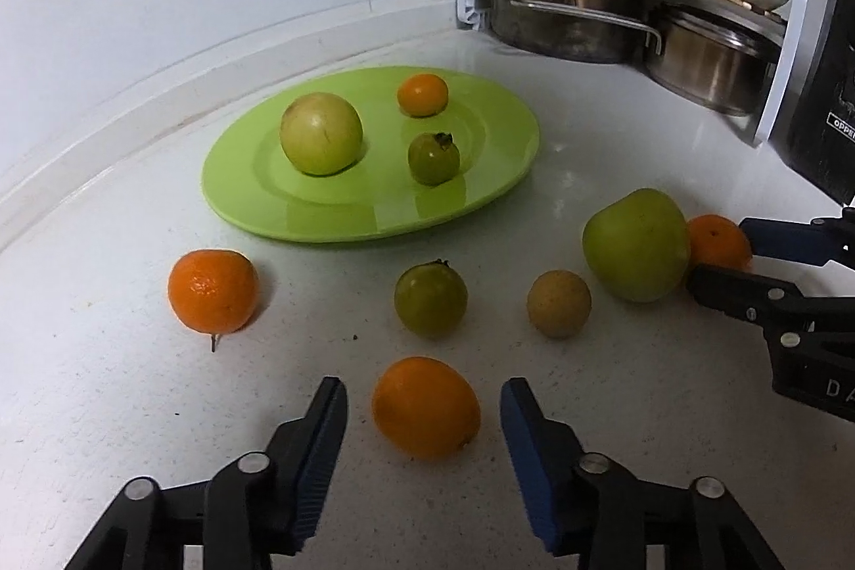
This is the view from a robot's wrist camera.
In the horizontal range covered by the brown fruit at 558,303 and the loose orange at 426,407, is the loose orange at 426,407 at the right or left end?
left
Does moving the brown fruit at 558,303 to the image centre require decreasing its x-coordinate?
yes
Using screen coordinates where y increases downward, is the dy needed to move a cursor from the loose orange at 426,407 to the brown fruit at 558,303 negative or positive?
negative
